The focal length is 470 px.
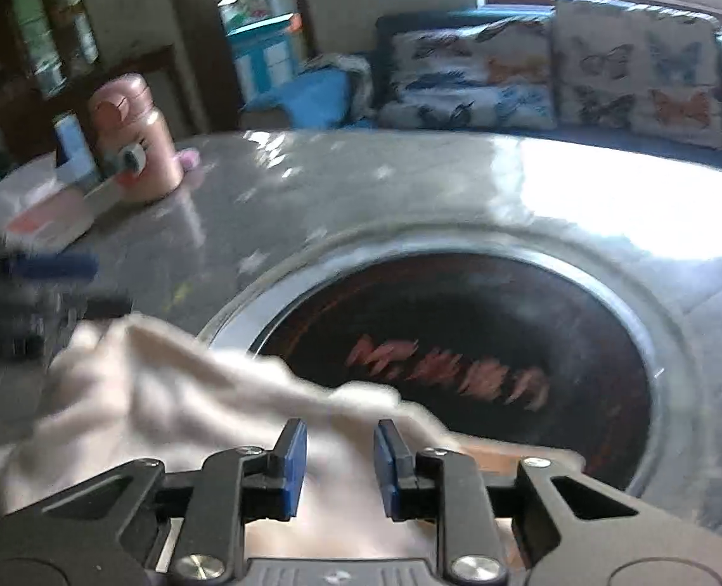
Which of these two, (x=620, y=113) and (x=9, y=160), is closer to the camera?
(x=620, y=113)

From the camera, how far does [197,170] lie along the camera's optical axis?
1.853 feet

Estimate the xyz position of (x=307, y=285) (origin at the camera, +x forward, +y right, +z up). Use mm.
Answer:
(321, -36, 5)

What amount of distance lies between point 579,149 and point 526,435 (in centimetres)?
35.9

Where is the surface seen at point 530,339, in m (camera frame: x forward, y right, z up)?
(0.248, 0.094, -0.025)

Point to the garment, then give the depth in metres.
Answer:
[186, 385], 0.225 metres

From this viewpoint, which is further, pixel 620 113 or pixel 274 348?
pixel 620 113

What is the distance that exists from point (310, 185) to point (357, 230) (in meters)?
0.11

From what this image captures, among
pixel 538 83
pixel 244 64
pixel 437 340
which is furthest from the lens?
pixel 244 64

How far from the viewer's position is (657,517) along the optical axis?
0.06 meters

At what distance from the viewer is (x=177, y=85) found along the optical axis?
2408 mm

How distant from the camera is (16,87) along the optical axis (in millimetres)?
3175

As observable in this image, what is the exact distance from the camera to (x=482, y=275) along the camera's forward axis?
0.30 meters

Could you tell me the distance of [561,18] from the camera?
4.319 feet

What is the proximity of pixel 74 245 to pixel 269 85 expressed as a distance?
3134 millimetres

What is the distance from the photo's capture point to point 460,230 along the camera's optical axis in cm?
34.4

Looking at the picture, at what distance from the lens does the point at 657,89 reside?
1.22 meters

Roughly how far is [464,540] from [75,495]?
0.218 feet
